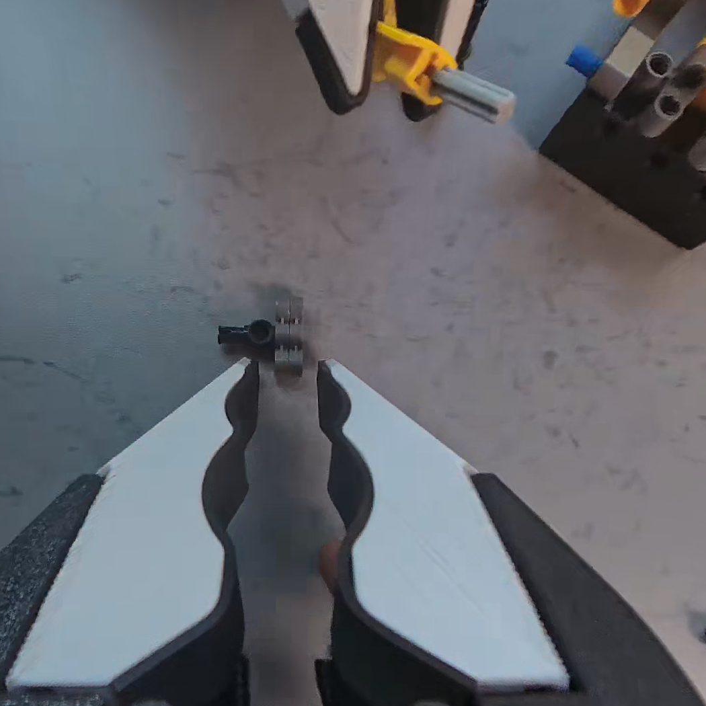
what is the distance from camera to the surface at (232,37) minus the distance to the surface at (505,579)
Measure in centimeters.
10.8 centimeters.

Looking at this photo, is the surface at (271,627) or the surface at (90,546) farther from where the picture was taken?
The surface at (271,627).

How long would a straight line from the surface at (347,392) to the surface at (271,627) be, in centimeters?
7.2 centimeters.

